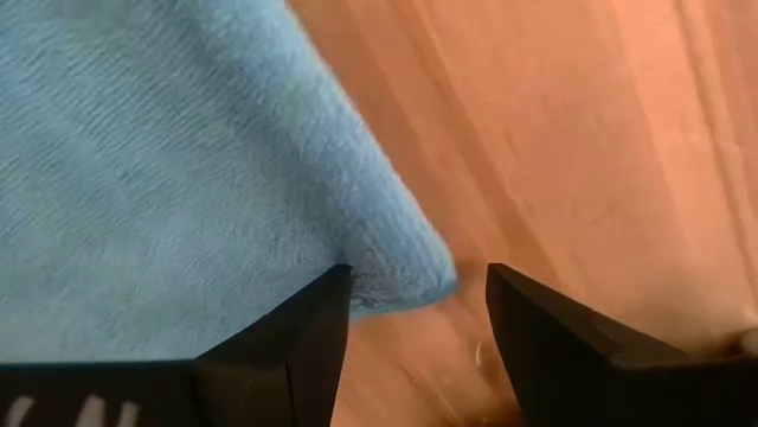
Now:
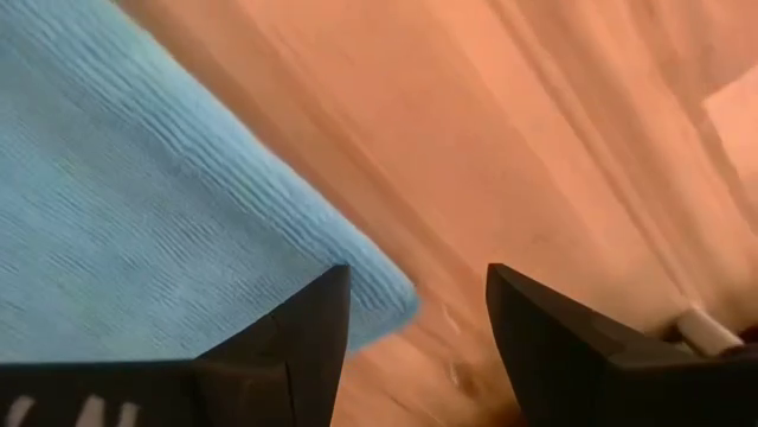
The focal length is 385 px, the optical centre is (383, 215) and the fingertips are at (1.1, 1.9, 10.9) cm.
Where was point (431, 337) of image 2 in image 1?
[468, 312]
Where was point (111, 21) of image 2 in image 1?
out of view
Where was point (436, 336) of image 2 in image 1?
[473, 311]
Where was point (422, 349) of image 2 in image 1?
[454, 323]
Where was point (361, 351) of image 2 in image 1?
[388, 319]
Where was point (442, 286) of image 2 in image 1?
[496, 252]
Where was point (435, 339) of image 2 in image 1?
[471, 315]
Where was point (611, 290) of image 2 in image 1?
[678, 285]
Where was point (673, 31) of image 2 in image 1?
out of view
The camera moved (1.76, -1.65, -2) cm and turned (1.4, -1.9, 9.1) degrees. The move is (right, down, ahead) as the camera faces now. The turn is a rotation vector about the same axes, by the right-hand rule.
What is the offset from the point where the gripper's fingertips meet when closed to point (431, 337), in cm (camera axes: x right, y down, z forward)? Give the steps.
Match in image 1: (468, 312)
Lens distortion: small
Without the rotation = (468, 312) rotated by (-1.4, 1.9, -9.1) degrees = (497, 307)
Parallax in x = 497 - 431 = 66 px
Pixels from centre = 497 - 383 = 114 px
Depth = (focal length * move right - pixels from centre * move ahead) / parallax = (385 * 1.76 - 114 * (-2)) / 66 = (677.6 - (-228)) / 66 = 905.6 / 66 = 13.7 cm
Right of the camera = (x - centre x) * depth / focal length = (431 - 383) * 13.7 / 385 = 1.7 cm
Down from the camera = (y - centre y) * depth / focal length = (337 - 215) * 13.7 / 385 = 4.3 cm
Offset = (right, down, depth) - fingertips = (1.7, 4.3, 13.7) - (1.1, 1.9, 10.9) = (0.6, 2.4, 2.8) cm
Would the fingertips close on that exact spot? no
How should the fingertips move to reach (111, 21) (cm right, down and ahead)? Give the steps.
Match in image 1: out of view, so can't triangulate
Estimated depth: about 9.8 cm
Right of the camera = (x - centre x) * depth / focal length = (111 - 383) * 9.8 / 385 = -6.9 cm
Down from the camera = (y - centre y) * depth / focal length = (21 - 215) * 9.8 / 385 = -4.9 cm
Offset = (right, down, depth) - fingertips = (-6.9, -4.9, 9.8) - (1.1, 1.9, 10.9) = (-8.0, -6.8, -1.1) cm
Would the fingertips close on that exact spot? no
